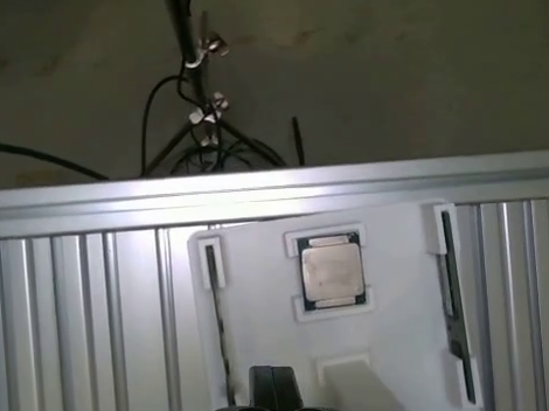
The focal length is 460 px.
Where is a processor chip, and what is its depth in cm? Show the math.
Location: (328, 258)
Edge pixels: (327, 236), (335, 306)
Apparent size = √((335 - 327)² + (306 - 236)²) = 70 px
Real size ≈ 5.0 cm
Depth = focal length × real size / apparent size = 460 × 5.0 / 70 = 32.9 cm
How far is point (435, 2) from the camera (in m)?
1.253
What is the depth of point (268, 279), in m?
0.336
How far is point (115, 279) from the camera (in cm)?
34.1
